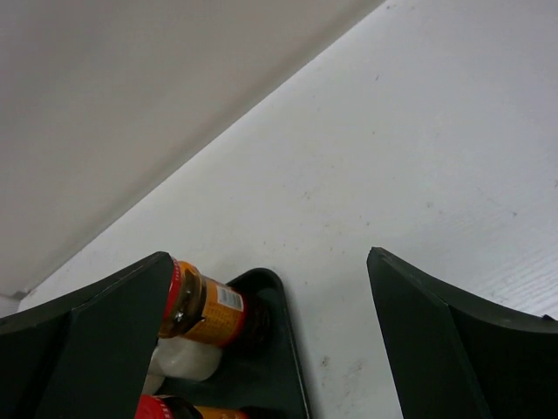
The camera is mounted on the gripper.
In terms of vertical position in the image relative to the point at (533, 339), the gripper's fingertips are further up.
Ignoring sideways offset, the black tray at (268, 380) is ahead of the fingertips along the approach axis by 0.7 cm.
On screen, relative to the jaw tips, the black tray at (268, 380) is lower.
